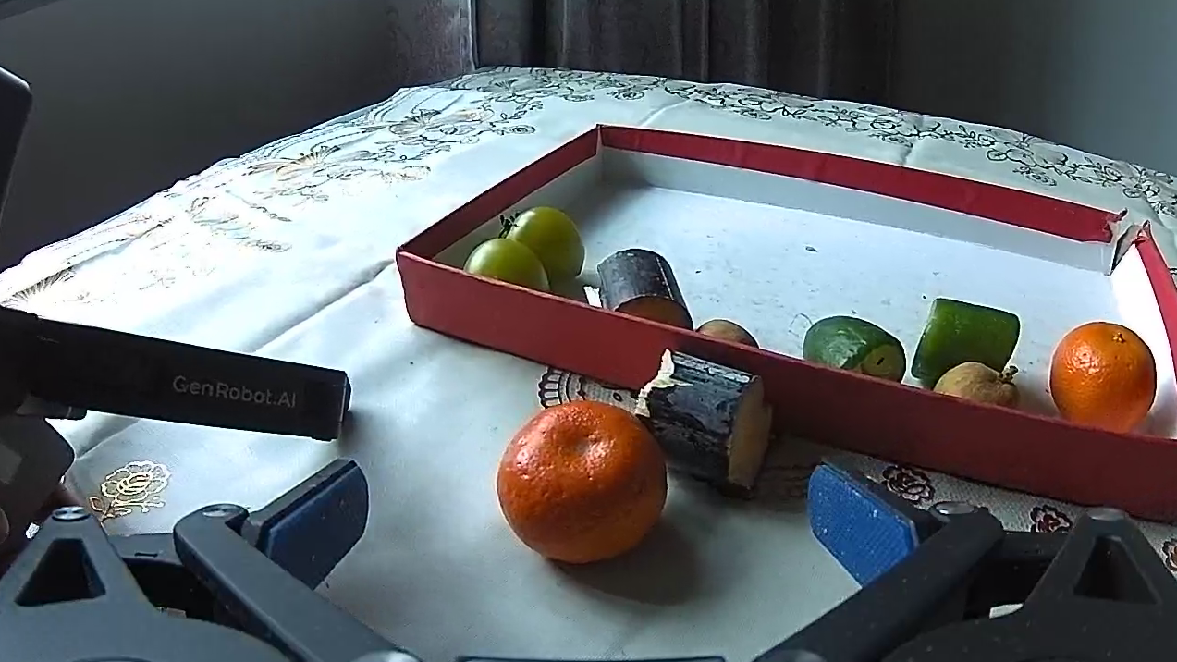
Q1. Is the small orange @ <583, 475> small enough across to fit a 69 mm opening?
a. Yes
b. No
A1. a.

Q2. If I'm looking through this camera, how far away is the red box @ <722, 200>?
a. 780 mm
b. 387 mm
A2. b.

Q3. Camera-to-small orange @ <583, 475> range?
a. 169 mm
b. 77 mm
A3. a.

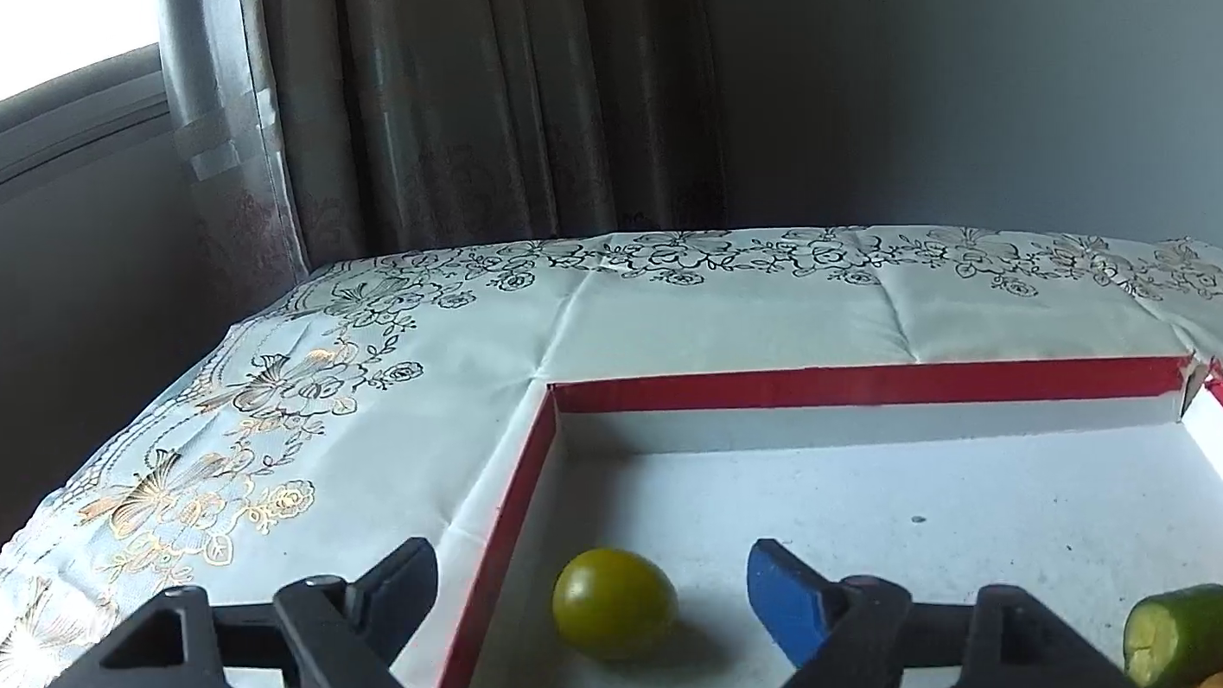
Q4. Is the green tomato @ <613, 603> small enough across to fit a 20 mm opening?
a. No
b. Yes
A4. a.

Q5. If I'm looking through this camera, how far away is the green tomato @ <613, 603>?
a. 70 mm
b. 110 mm
c. 171 mm
d. 267 mm
A5. c.

